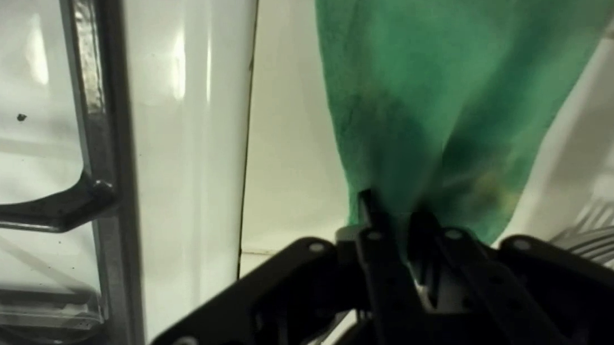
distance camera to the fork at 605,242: 18 cm
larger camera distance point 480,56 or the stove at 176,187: the stove at 176,187
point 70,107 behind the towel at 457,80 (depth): 5 cm
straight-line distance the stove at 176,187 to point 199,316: 8 cm
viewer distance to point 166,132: 16 cm
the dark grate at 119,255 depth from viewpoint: 18 cm
